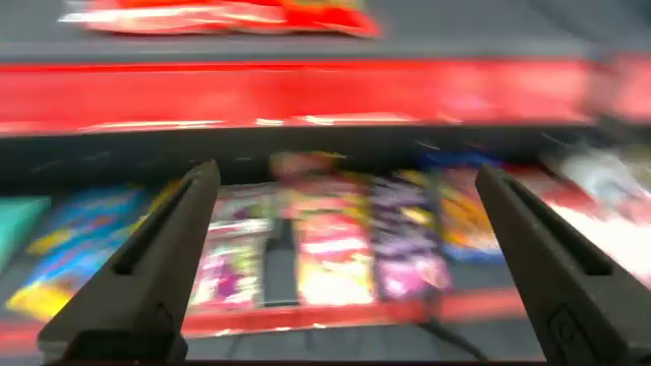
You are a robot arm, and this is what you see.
[request] Estimate the camera's range to the spot at pixel (218, 155). [inches] Leave out the unit.
[reply] 24.9
[request] I need the actual distance from the spot at pixel (218, 155) to the spot at pixel (210, 92), not the on-screen one. [inches] Leave out the unit.
[reply] 17.8
[request] Could you estimate how far the spot at pixel (354, 102) is from the camera? [inches] Leave out the unit.
[reply] 8.3
[request] Give the depth of the spot at pixel (559, 347) relative to the camera. [inches] Leave out the unit.
[reply] 3.3
[request] Out of the spot at pixel (480, 244) and the spot at pixel (534, 225), which is closer in?
[reply] spot at pixel (534, 225)
[request] The spot at pixel (210, 92) vs the spot at pixel (371, 202): is the first one nearer the camera? (Y/N)
[reply] Y
